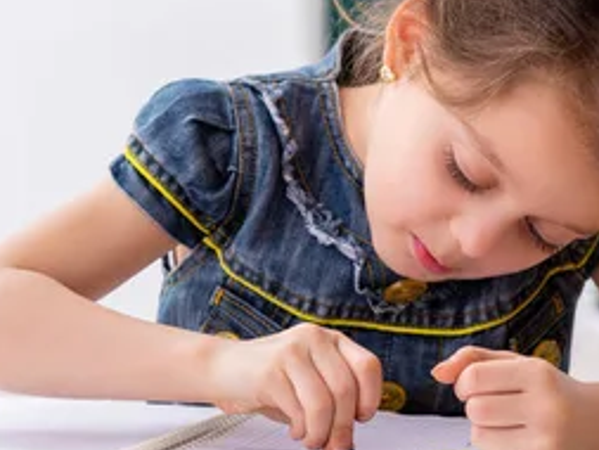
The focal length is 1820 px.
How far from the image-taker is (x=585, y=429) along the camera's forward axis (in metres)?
1.09

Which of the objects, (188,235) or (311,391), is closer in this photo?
(311,391)

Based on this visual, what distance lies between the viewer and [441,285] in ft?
4.53

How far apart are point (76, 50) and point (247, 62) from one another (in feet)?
1.48

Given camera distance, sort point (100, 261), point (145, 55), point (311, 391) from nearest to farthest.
point (311, 391), point (100, 261), point (145, 55)

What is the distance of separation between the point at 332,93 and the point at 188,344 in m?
0.32

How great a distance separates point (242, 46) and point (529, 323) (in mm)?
3448

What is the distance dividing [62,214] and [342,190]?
0.72 ft

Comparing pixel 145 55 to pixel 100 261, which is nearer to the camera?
pixel 100 261

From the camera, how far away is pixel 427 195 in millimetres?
1161

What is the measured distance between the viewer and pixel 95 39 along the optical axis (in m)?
4.80

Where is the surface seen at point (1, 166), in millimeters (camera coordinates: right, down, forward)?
(-797, -155, 4884)

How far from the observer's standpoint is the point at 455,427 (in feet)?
3.92

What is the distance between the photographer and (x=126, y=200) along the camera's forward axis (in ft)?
4.34

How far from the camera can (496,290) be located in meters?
1.39

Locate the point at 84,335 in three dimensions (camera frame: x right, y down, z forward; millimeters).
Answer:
(-141, 72, 1195)

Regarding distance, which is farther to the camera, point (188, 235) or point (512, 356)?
point (188, 235)

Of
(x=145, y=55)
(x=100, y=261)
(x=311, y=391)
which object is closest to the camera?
(x=311, y=391)

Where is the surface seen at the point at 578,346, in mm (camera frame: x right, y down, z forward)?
(727, 317, 4728)

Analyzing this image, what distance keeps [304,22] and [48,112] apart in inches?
28.4

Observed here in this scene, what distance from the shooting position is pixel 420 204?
1164mm

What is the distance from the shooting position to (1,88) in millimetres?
4835

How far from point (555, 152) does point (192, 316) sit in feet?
1.34
